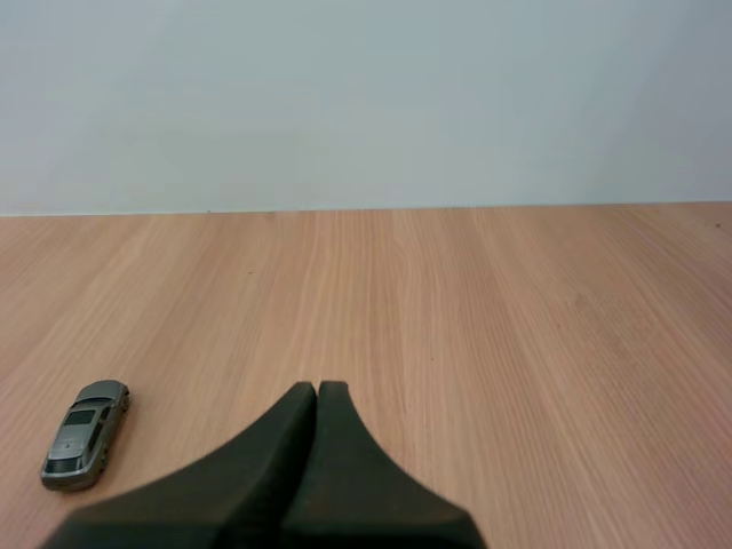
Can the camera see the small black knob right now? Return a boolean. false
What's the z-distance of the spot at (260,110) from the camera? 42.8 centimeters
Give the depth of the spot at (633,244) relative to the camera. 41.3 centimeters
